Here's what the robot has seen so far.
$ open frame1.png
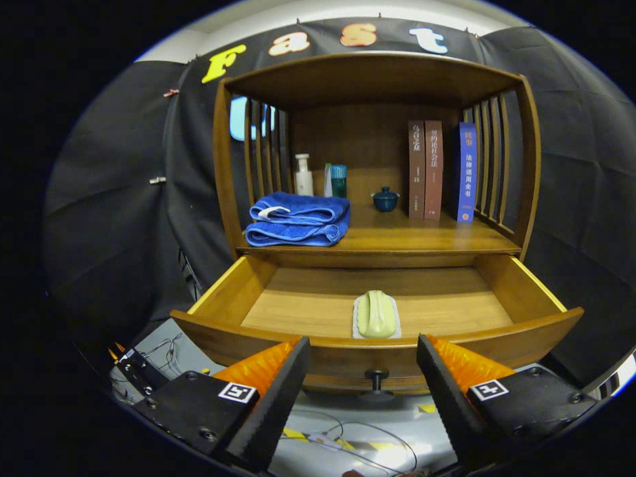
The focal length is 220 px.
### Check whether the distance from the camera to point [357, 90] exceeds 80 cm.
No.

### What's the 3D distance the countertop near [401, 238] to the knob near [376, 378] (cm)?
27.8 cm.

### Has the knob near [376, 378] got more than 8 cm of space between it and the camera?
Yes.

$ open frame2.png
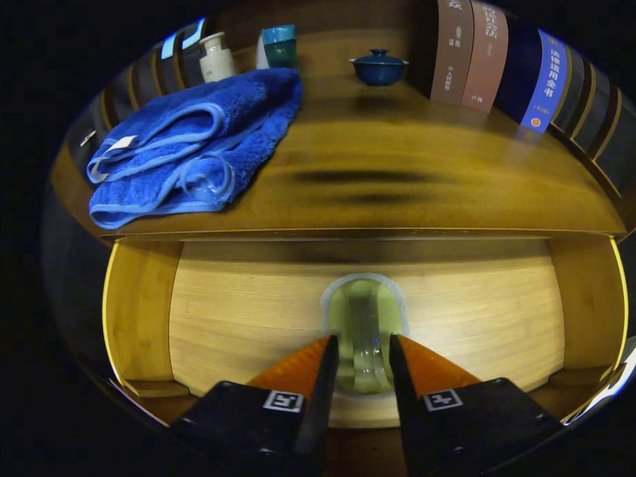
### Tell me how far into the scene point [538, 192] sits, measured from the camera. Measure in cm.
9.2 cm.

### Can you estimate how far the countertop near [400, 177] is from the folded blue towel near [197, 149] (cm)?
12.6 cm.

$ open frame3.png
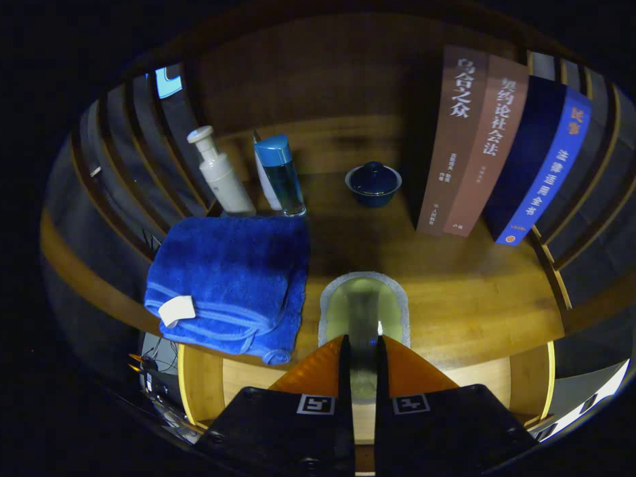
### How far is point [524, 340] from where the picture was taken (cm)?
13.7 cm.

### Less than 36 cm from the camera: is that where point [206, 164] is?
Yes.

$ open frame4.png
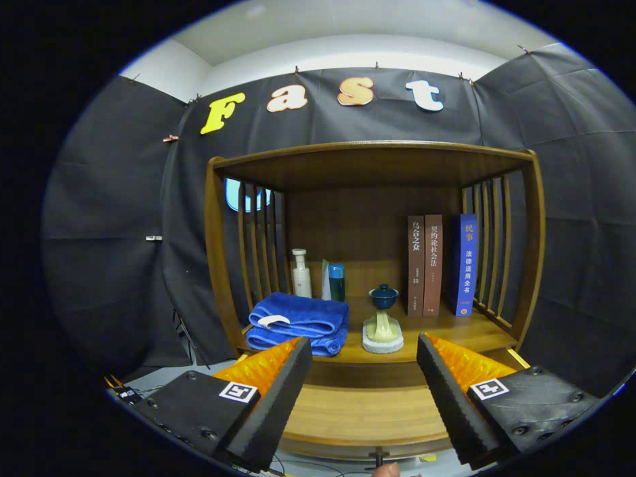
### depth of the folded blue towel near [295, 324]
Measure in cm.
37.4 cm.

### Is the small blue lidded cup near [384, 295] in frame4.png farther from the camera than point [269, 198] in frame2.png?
Yes.

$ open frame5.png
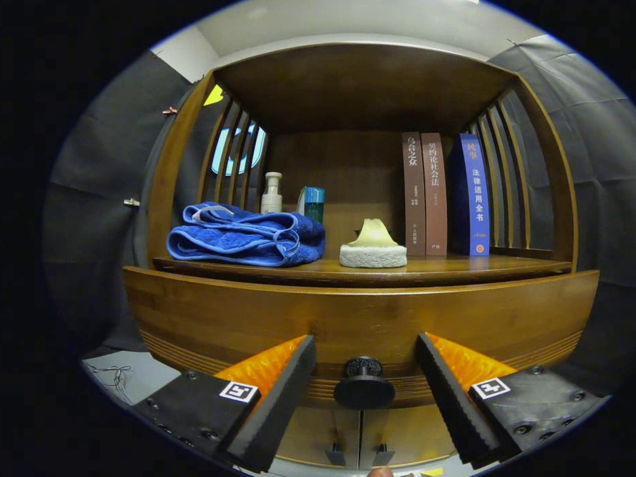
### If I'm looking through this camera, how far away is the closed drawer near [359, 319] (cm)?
14.2 cm.

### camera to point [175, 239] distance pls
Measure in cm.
23.1 cm.

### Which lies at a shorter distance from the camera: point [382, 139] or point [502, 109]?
Point [502, 109].

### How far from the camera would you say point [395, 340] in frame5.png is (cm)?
13.6 cm.

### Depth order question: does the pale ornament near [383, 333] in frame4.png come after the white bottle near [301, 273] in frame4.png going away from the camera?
No.

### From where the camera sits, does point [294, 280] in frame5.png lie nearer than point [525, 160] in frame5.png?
Yes.

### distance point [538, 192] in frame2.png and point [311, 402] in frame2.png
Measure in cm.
19.2 cm.

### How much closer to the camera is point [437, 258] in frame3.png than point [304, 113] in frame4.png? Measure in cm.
73.4 cm.

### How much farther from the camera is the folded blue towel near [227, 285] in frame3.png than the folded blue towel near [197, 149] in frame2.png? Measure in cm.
8.5 cm.

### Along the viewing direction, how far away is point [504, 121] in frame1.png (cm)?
26.4 cm.

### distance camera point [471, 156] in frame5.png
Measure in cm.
30.7 cm.

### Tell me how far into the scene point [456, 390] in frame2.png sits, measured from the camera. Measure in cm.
4.9 cm.

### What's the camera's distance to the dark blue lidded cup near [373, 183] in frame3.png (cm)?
27.4 cm.

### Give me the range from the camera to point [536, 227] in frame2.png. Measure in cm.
8.0 cm.

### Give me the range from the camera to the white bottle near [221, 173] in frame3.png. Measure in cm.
26.7 cm.

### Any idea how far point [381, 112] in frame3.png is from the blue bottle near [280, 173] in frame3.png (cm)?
17.9 cm.

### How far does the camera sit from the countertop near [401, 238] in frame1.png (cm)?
37.7 cm.

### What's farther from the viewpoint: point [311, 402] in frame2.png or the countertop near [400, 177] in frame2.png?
The countertop near [400, 177] in frame2.png.

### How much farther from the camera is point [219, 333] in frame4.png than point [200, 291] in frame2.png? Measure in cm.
93.5 cm.

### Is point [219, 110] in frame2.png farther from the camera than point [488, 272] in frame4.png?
No.

